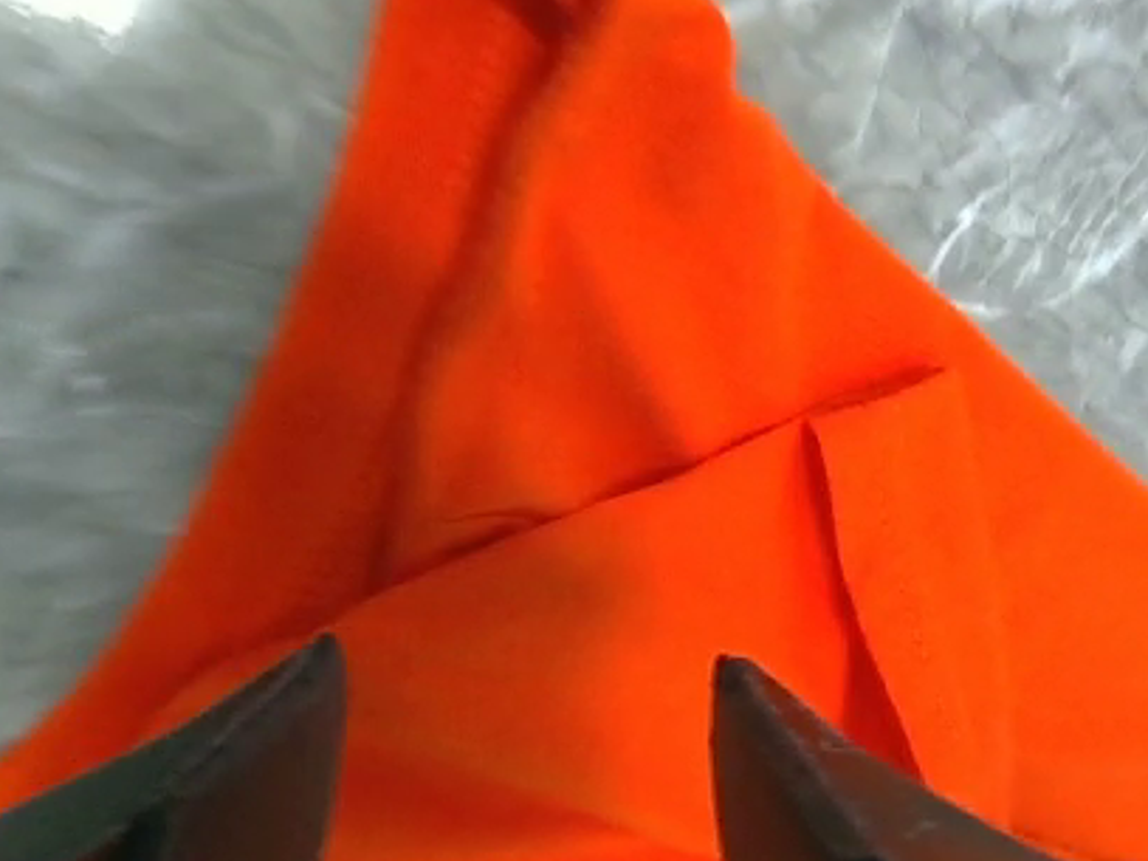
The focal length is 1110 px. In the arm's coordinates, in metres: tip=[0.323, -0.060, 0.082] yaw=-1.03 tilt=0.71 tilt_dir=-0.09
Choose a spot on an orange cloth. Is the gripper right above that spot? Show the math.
Orange cloth: pixel (607, 416)
Spot straight below the gripper: (387, 542)
Gap right in the image ~ 0.044 m
Gap up in the image ~ 0.020 m
Image right, in the arm's axes = (cos(yaw), sin(yaw)) = (cos(-1.03), sin(-1.03)) = (0.515, -0.857)
Image up, in the arm's axes = (-sin(yaw), cos(yaw)) = (0.857, 0.515)
Move = gap right * image right + gap up * image up = 0.044 * (0.515, -0.857) + 0.020 * (0.857, 0.515) = (0.040, -0.027) m
New position = tip + move = (0.323, -0.060) + (0.040, -0.027) = (0.363, -0.087) m
Length of the move = sqrt(0.040**2 + (-0.027)**2) = 0.048 m
Lined up (within 0.02 m)? 0.048 >= 0.02, so no
